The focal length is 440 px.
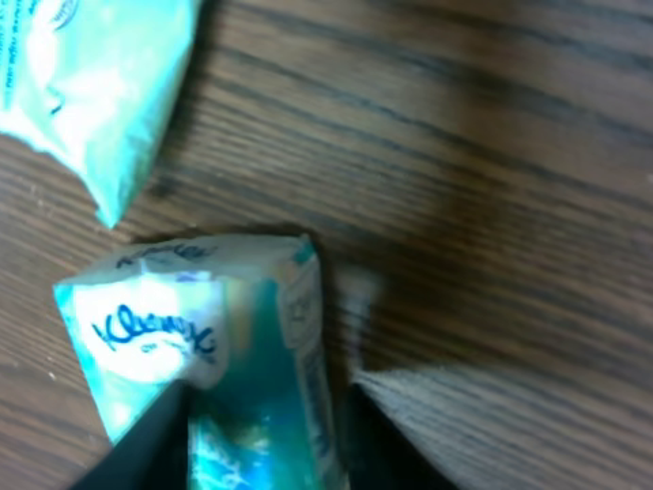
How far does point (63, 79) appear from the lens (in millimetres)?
70

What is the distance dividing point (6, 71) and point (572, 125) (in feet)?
0.318

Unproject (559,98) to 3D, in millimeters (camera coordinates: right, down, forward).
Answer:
(38, -24, 76)

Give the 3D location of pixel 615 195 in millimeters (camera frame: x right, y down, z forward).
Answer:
(49, -8, 80)

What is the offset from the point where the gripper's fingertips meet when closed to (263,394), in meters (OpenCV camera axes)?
(-0.002, -0.006, -0.012)

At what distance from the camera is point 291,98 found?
86 mm

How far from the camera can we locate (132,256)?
94 mm

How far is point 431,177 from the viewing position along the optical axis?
86mm

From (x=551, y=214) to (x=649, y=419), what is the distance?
0.157 ft

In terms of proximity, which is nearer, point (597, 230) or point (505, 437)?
point (597, 230)

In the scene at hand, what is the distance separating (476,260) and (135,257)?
7.1 cm

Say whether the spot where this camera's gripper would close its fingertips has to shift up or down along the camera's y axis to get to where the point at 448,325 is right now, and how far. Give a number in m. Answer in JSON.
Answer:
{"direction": "up", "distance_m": 0.017}

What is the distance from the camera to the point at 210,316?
0.077 meters

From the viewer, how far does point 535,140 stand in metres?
0.079

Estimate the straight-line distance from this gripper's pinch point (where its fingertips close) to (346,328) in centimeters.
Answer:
2.3

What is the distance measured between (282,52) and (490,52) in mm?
36

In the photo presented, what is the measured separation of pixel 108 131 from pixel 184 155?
0.022 meters

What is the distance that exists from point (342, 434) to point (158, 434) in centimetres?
5.3

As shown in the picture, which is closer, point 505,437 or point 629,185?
point 629,185

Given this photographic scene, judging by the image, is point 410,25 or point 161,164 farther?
point 161,164

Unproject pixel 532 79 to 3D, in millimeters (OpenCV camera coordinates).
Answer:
(34, -27, 76)

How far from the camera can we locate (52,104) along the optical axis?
0.071m

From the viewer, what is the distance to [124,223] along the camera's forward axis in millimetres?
107

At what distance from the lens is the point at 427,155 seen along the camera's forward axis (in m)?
0.084

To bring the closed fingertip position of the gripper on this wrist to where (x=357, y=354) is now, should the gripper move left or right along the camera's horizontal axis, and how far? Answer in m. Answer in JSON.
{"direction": "right", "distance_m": 0.017}
